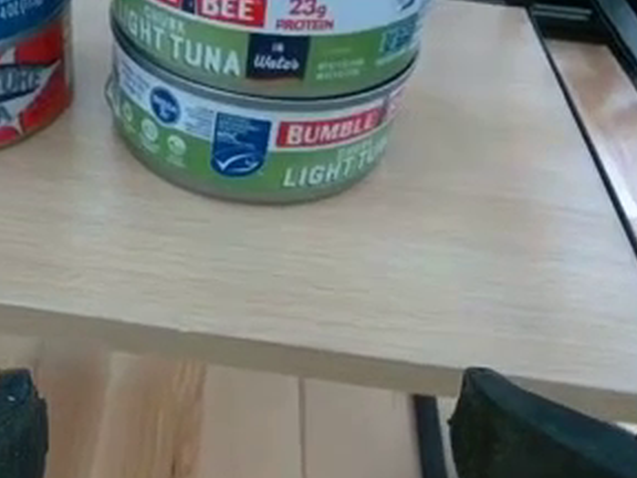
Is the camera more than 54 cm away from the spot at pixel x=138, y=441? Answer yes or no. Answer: No.
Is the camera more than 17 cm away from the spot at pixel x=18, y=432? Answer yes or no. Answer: No.
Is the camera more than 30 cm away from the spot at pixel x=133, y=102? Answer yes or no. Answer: No.
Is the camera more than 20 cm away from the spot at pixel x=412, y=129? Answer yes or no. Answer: Yes.
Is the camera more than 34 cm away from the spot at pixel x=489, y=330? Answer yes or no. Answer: No.
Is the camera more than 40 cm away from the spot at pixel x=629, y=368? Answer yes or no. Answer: No.
